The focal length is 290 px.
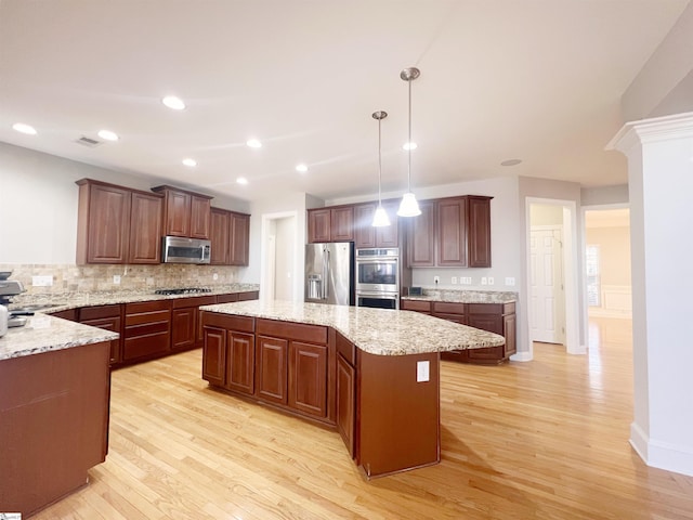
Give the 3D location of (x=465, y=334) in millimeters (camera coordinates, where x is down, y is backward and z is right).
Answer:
(467, -1825, 747)

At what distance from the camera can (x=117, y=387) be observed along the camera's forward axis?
307 cm

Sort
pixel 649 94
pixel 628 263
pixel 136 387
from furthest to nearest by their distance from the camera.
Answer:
pixel 628 263 > pixel 136 387 > pixel 649 94

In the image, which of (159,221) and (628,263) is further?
(628,263)

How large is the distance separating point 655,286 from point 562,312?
3.54 metres

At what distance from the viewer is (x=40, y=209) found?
11.3 feet

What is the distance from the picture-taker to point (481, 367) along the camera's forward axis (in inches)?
152

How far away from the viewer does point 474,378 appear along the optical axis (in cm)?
345

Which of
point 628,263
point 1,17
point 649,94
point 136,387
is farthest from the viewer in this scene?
point 628,263

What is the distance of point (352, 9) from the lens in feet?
4.98

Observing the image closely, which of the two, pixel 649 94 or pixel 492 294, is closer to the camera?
pixel 649 94

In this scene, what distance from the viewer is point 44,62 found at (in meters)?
1.91

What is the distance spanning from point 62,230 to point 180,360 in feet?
7.20

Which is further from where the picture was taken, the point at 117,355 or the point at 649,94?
the point at 117,355

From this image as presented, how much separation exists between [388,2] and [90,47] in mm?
1814

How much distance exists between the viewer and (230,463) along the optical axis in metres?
1.90

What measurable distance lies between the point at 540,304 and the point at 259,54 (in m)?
5.67

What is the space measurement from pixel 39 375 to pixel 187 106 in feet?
6.94

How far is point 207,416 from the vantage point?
2494 millimetres

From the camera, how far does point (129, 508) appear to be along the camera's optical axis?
153 cm

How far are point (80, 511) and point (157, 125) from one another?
9.51ft

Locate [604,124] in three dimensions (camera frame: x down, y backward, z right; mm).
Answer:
(-1272, -2711, 2416)

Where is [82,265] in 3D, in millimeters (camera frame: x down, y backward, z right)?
(78, -3785, -3445)
